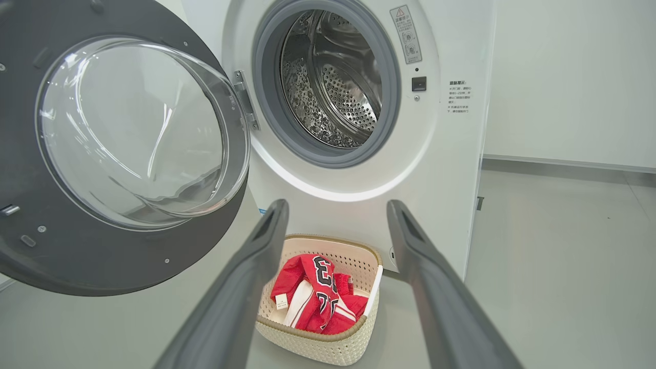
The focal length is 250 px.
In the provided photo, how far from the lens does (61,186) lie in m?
0.294

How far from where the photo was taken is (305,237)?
64.2 centimetres

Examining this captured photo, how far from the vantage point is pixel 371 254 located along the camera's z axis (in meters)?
0.575

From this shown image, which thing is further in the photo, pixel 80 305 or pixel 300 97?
pixel 80 305

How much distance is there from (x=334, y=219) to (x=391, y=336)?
0.301 m

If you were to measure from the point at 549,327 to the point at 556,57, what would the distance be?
773 mm

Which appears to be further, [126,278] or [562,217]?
[562,217]

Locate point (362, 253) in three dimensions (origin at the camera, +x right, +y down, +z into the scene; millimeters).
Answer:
(85, 114, 594)

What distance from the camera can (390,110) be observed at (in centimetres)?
44.8

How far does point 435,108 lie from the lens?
40.4 cm

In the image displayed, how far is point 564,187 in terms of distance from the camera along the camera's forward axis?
84.8 cm

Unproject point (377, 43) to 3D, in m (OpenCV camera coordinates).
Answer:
(0.081, -0.254, 0.387)

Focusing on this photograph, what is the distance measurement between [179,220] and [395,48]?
1.506ft

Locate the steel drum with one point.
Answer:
(332, 77)

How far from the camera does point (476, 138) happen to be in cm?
38.7

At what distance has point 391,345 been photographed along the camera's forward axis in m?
0.535

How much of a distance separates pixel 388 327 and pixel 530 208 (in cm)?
63.4

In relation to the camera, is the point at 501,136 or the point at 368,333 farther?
the point at 501,136
